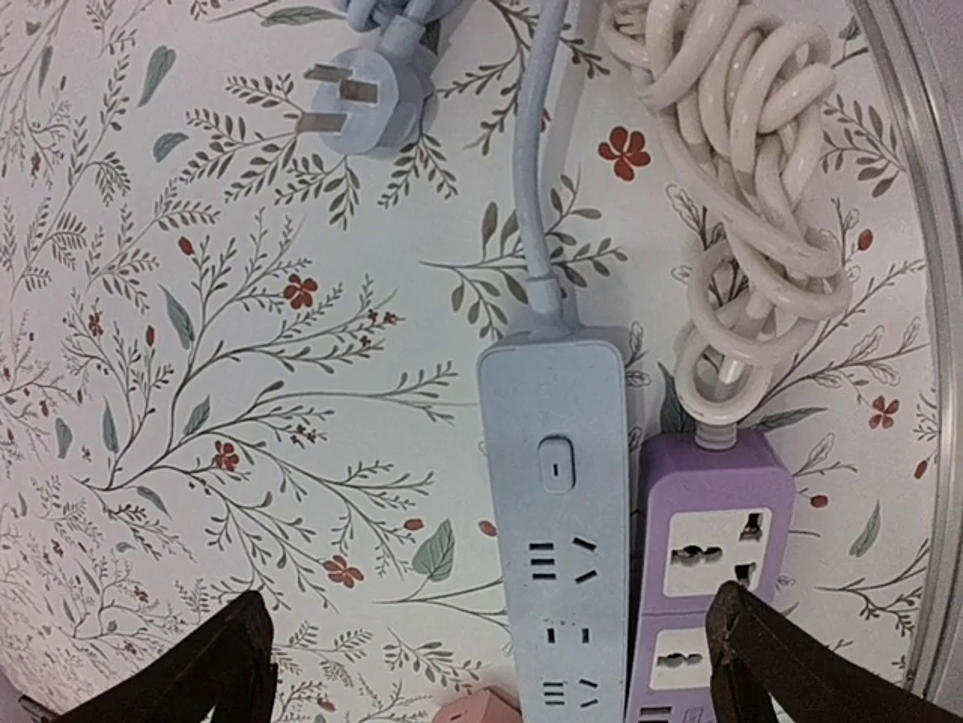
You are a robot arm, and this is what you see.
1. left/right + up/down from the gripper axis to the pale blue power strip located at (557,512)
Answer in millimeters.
Right 22 mm / down 23 mm.
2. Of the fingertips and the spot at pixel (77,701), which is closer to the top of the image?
The fingertips.
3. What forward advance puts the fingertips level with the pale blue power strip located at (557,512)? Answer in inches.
2.3 in.
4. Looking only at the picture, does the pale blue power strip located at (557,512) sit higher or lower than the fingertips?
Higher.
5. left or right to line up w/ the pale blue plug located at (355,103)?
Left.
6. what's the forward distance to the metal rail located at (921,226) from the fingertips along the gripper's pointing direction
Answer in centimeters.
7.8 cm.
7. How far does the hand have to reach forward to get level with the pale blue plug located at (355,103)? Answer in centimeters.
10.2 cm.
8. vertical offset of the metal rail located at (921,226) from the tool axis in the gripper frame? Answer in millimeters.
Up 74 mm.
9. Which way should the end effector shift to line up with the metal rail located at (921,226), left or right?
Right.
